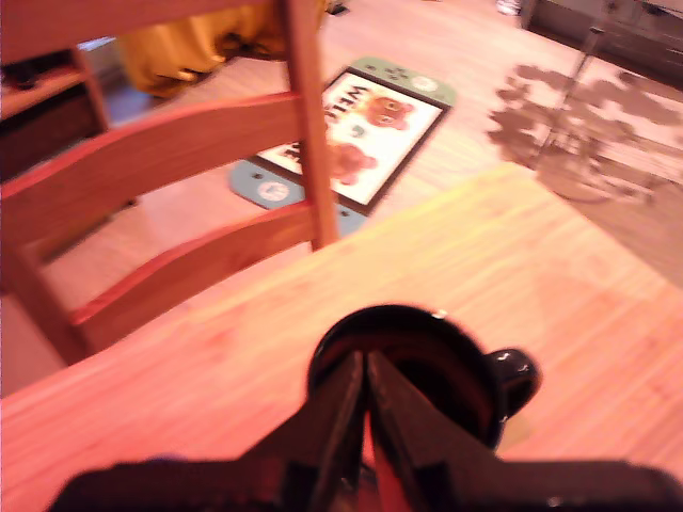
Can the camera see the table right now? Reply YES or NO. YES
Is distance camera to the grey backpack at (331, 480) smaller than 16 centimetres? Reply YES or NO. grey backpack not found
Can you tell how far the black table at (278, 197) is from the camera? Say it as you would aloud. not found
